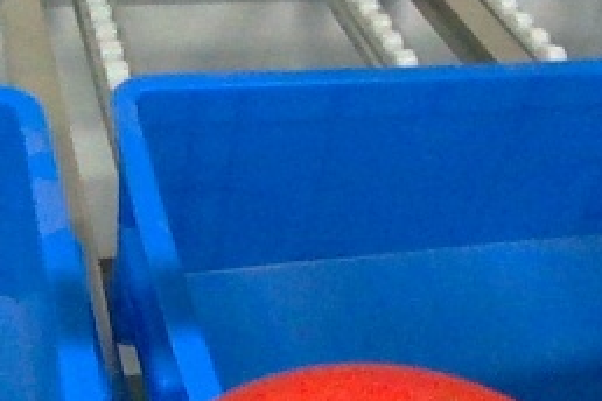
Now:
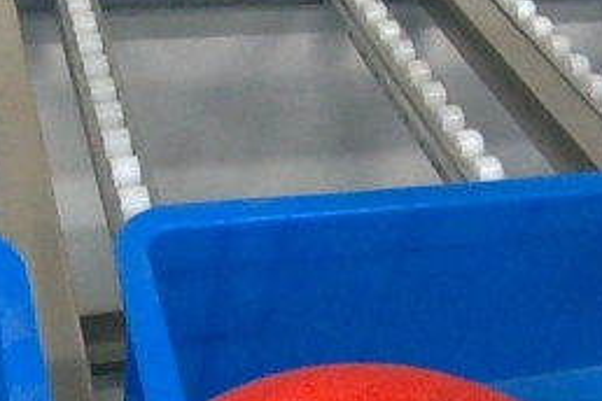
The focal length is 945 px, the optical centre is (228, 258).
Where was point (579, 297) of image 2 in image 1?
[488, 174]
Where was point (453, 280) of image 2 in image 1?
[380, 151]
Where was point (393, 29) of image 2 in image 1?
out of view
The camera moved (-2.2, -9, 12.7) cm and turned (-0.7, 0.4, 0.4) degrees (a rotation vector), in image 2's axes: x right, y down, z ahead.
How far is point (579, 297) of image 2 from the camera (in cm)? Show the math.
Match in image 1: (488, 174)
Lens distortion: small
Corrected for the turn = (488, 174) rotated by (0.7, -0.4, -0.4) degrees = (481, 161)
Parallax in y = 161 - 297 = -136 px
Pixels from centre = 161 - 258 = -97 px
Depth = (focal length * move down - pixels from centre * move ahead) / parallax = (945 * (-9) - (-97) * 12.7) / (-136) = (-8505 - (-1231.9)) / (-136) = -7273.1 / (-136) = 53.5 cm
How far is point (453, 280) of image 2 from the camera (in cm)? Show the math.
Match in image 1: (380, 151)
Lens distortion: small
Corrected for the turn = (380, 151) rotated by (0.7, -0.4, -0.4) degrees = (373, 138)
Parallax in y = 138 - 280 = -142 px
Pixels from centre = 138 - 258 = -120 px
Depth = (focal length * move down - pixels from centre * move ahead) / parallax = (945 * (-9) - (-120) * 12.7) / (-142) = (-8505 - (-1524)) / (-142) = -6981 / (-142) = 49.2 cm
